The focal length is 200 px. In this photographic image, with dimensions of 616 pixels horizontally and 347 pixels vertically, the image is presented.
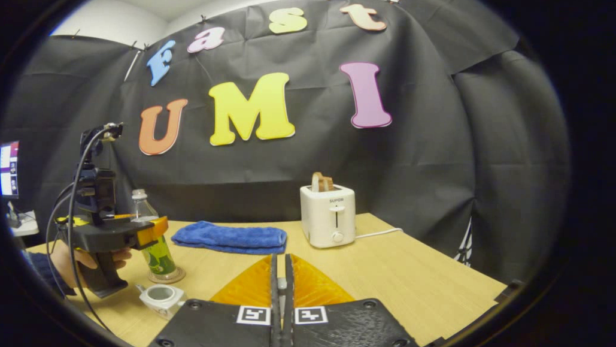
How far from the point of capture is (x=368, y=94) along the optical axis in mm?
619

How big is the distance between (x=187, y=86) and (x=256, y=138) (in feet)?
1.649

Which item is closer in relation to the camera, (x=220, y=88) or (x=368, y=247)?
(x=368, y=247)

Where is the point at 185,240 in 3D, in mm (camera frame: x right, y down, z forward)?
(-353, 231, 451)

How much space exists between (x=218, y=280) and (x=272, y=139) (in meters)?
0.543

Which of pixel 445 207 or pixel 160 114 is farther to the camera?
pixel 160 114

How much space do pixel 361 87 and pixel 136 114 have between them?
1.120 meters

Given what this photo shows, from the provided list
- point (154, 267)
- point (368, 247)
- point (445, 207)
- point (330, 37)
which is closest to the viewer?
point (154, 267)

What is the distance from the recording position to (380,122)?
620 mm

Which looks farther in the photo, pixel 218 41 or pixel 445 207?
pixel 218 41

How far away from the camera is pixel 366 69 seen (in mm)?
616

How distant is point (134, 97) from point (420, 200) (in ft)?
5.057

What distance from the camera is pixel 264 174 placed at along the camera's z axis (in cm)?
67.5

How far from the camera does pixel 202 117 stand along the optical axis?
68.6cm

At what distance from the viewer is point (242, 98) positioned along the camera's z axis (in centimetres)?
68.7

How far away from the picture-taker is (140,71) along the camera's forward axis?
688 millimetres

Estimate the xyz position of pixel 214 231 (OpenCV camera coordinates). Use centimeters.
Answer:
(-28.3, 20.4, 51.6)

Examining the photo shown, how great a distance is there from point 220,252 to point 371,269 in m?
0.382

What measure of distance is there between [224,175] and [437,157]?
2.641ft

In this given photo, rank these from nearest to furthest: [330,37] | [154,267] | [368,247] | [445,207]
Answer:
[154,267] → [368,247] → [445,207] → [330,37]

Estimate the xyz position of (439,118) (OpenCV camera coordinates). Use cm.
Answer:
(50.9, -22.8, 57.7)

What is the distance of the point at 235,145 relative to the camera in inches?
26.86

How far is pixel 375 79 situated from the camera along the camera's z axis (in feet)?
2.013
